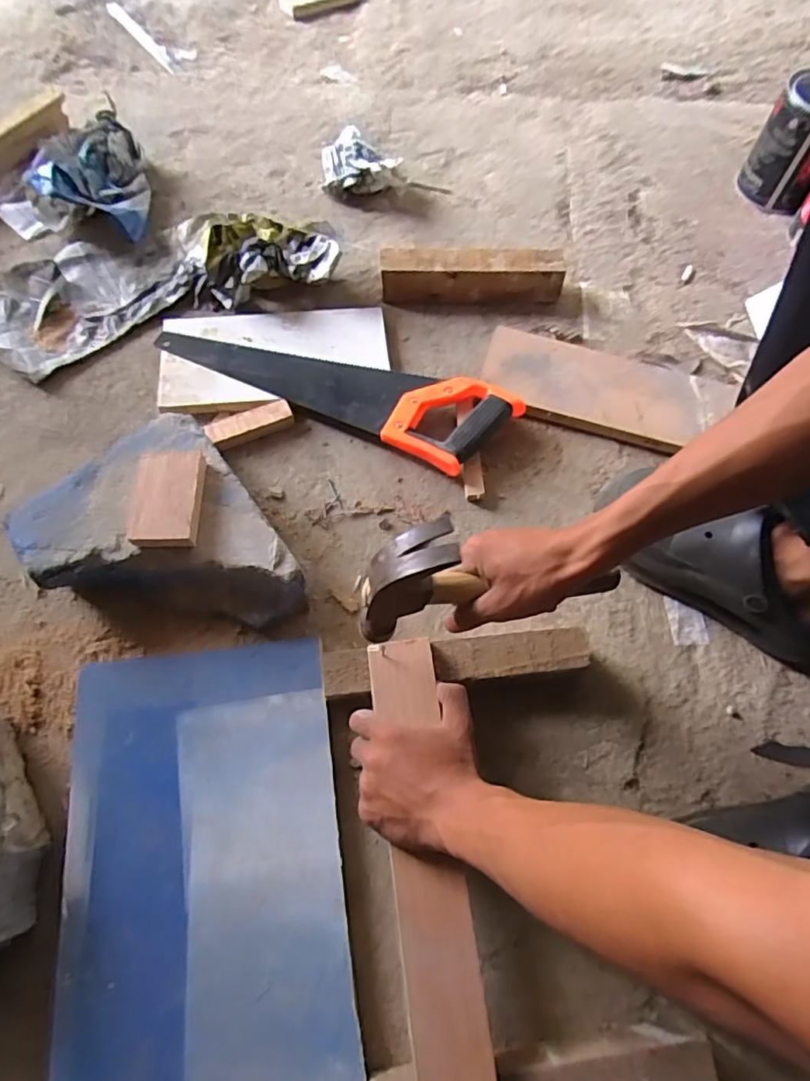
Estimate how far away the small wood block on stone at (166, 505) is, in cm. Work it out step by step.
Endpoints: (166, 451), (166, 548)
Real size ~ 9.0 cm
Size in the image = 548 - 451 = 97 px
Focal length ~ 560 px
Distance from the camera = focal length * real size / size in the image = 560 * 9.0 / 97 = 52.0 cm
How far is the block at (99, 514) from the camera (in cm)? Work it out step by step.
Endpoints: (134, 430), (264, 631)
Real size ~ 23.5 cm
Size in the image = sqrt((264 - 134)**2 + (631 - 430)**2) = 239 px
Distance from the camera = focal length * real size / size in the image = 560 * 23.5 / 239 = 55.1 cm
